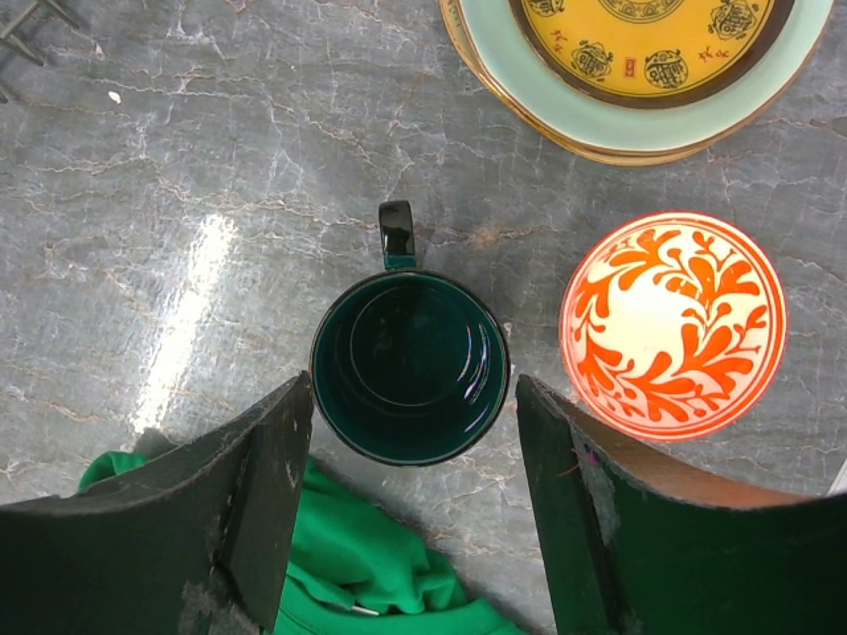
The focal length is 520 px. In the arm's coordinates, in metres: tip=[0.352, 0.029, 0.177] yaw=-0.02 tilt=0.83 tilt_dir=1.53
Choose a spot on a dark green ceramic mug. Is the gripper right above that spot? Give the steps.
Dark green ceramic mug: at (410, 353)
Spot straight below the gripper: (410, 343)
Offset right in the picture ≈ 0.000 m
Offset up in the picture ≈ -0.006 m
Picture right, in the arm's axes = (cos(yaw), sin(yaw)) = (cos(-0.02), sin(-0.02)) = (1.000, -0.020)
Picture up, in the arm's axes = (-sin(yaw), cos(yaw)) = (0.020, 1.000)
Move = offset right * picture right + offset up * picture up = 0.000 * (1.000, -0.020) + (-0.006) * (0.020, 1.000) = (0.000, -0.006) m
Goal = tip + move = (0.352, 0.029) + (0.000, -0.006) = (0.352, 0.023) m
Distance to move = sqrt(0.000^2 + (-0.006)^2) = 0.006 m
Lined up (within 0.02 m)? 0.006 < 0.02, so yes
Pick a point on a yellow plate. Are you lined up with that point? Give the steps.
Yellow plate: at (637, 53)
Spot straight below the gripper: (410, 343)
Offset right in the picture ≈ 0.123 m
Offset up in the picture ≈ 0.157 m
Picture right, in the arm's axes = (cos(yaw), sin(yaw)) = (cos(-0.02), sin(-0.02)) = (1.000, -0.020)
Picture up, in the arm's axes = (-sin(yaw), cos(yaw)) = (0.020, 1.000)
Move = offset right * picture right + offset up * picture up = 0.123 * (1.000, -0.020) + 0.157 * (0.020, 1.000) = (0.126, 0.155) m
Goal = tip + move = (0.352, 0.029) + (0.126, 0.155) = (0.478, 0.184) m
Distance to move = sqrt(0.126^2 + 0.155^2) = 0.200 m
Lined up (within 0.02 m)? 0.200 >= 0.02, so no
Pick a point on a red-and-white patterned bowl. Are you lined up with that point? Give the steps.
Red-and-white patterned bowl: at (675, 323)
Spot straight below the gripper: (410, 343)
Offset right in the picture ≈ 0.153 m
Offset up in the picture ≈ 0.011 m
Picture right, in the arm's axes = (cos(yaw), sin(yaw)) = (cos(-0.02), sin(-0.02)) = (1.000, -0.020)
Picture up, in the arm's axes = (-sin(yaw), cos(yaw)) = (0.020, 1.000)
Move = offset right * picture right + offset up * picture up = 0.153 * (1.000, -0.020) + 0.011 * (0.020, 1.000) = (0.153, 0.008) m
Goal = tip + move = (0.352, 0.029) + (0.153, 0.008) = (0.505, 0.037) m
Distance to move = sqrt(0.153^2 + 0.008^2) = 0.153 m
Lined up (within 0.02 m)? 0.153 >= 0.02, so no
